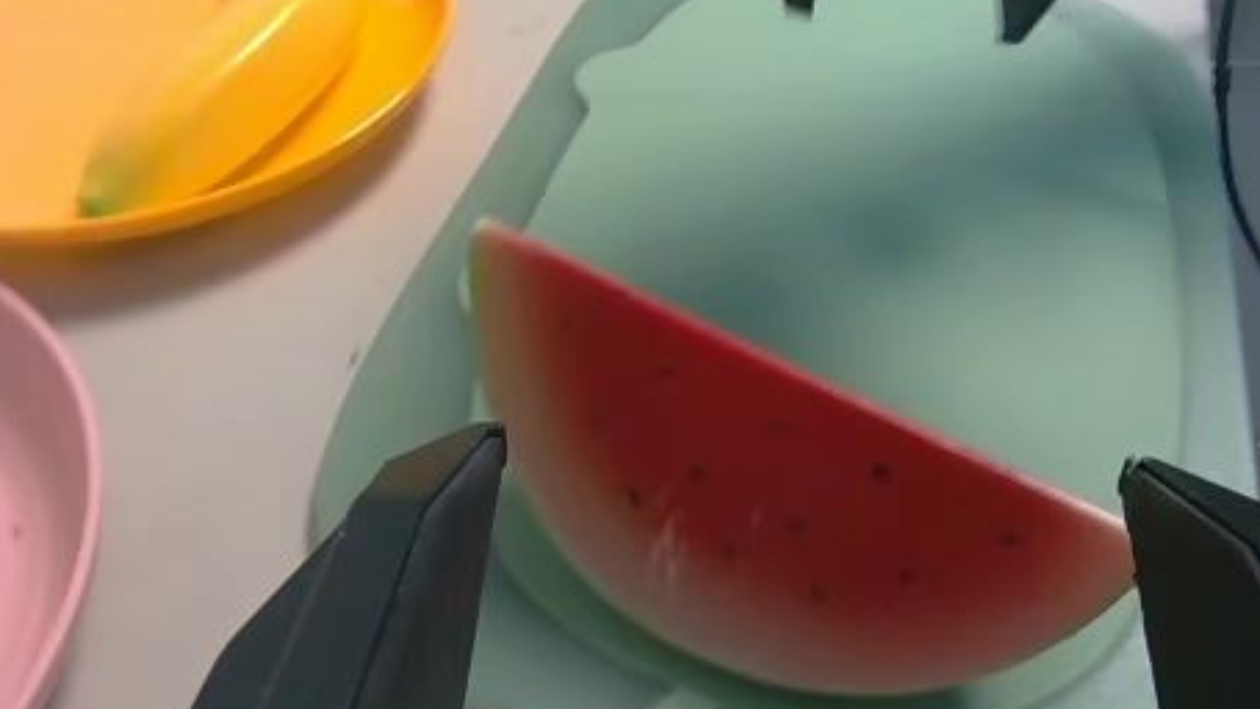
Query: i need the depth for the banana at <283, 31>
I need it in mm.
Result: 319 mm.
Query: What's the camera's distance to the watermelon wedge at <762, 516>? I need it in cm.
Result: 19.3 cm.
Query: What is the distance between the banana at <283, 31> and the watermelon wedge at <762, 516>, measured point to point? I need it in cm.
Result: 22.7 cm.
